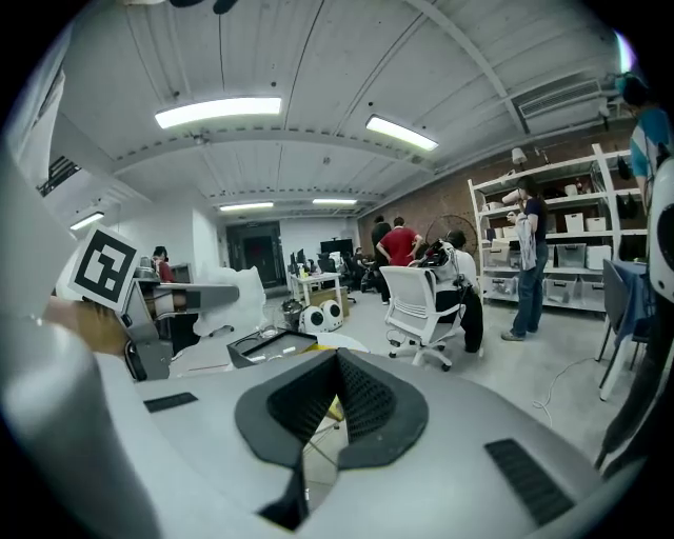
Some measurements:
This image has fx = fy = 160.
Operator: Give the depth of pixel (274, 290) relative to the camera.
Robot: 4.891m or so.
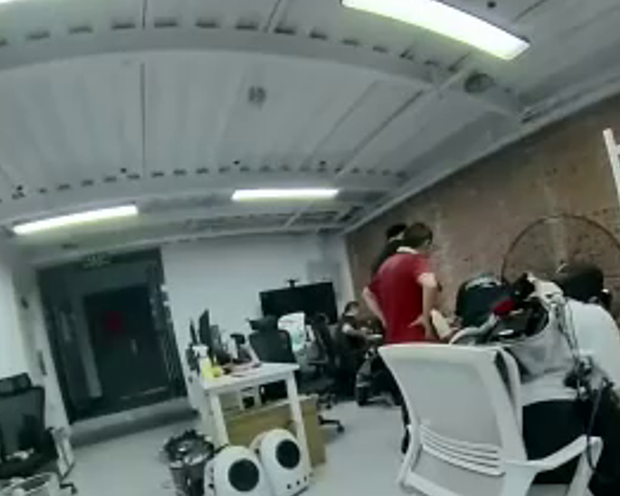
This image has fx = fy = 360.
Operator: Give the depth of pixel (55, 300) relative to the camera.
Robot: 4.418m or so.
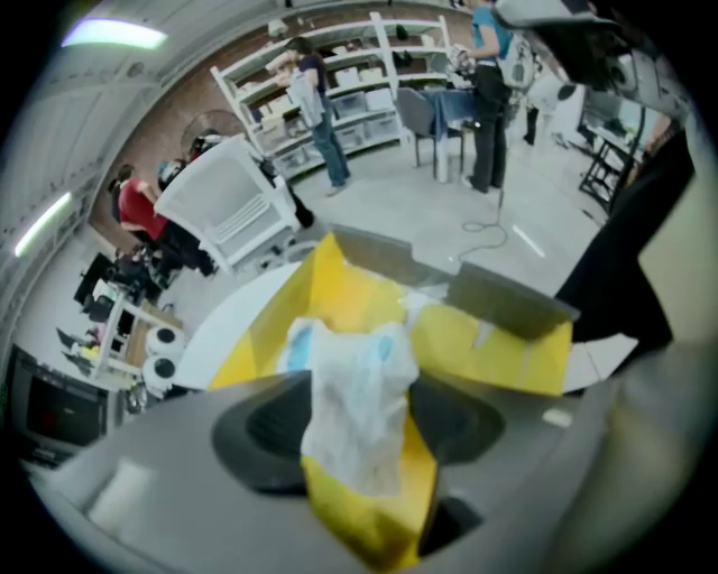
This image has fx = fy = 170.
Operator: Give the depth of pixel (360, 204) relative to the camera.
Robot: 1.438m or so.
